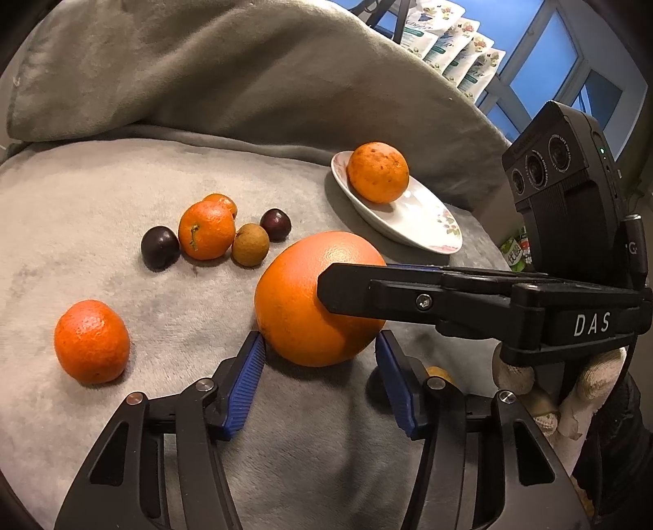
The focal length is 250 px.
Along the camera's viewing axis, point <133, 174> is 16 centimetres out.
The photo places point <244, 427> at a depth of 10 centimetres.
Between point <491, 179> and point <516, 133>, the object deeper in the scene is point <516, 133>.
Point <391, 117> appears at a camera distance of 27 centimetres.
